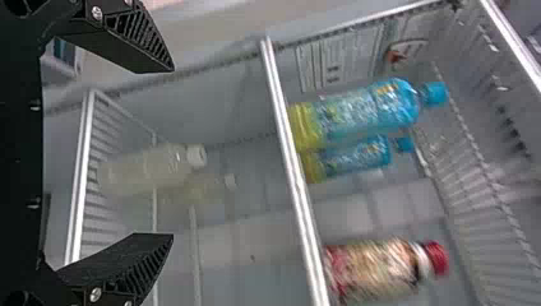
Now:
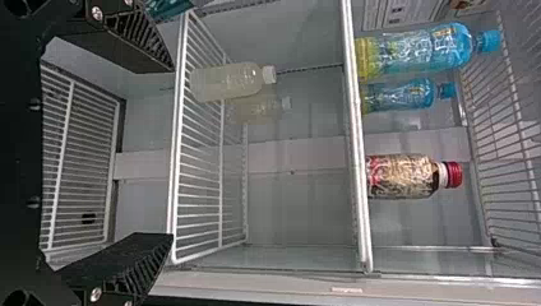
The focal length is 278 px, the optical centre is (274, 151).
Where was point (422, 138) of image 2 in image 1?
[390, 196]
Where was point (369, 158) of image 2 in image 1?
[327, 251]
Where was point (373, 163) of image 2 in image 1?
[333, 258]
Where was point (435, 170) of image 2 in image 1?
[413, 259]
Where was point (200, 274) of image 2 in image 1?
out of view
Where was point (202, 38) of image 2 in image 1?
[117, 121]
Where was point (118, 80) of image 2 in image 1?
hidden
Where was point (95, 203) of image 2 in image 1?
out of view
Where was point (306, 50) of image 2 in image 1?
[247, 118]
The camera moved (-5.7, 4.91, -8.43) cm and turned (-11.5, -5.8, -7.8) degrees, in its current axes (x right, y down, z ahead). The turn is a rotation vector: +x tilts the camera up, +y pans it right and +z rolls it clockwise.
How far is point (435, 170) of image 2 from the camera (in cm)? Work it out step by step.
Same point in image 1: (413, 259)
Lens distortion: small
Without the rotation = (413, 259) rotated by (11.5, 5.8, 7.8) degrees = (427, 222)
Parallax in y = 222 − 170 = 52 px
Pixels from centre = 222 − 151 = 71 px
Depth = (focal length × move down − pixels from centre × move ahead) / parallax = (278 × 4.91 − 71 × (-8.43)) / 52 = (1364.98 − (-598.53)) / 52 = 1963.51 / 52 = 37.8 cm
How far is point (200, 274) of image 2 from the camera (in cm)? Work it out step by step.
Same point in image 1: out of view, so can't triangulate
Depth by eye ≈ 40.7 cm
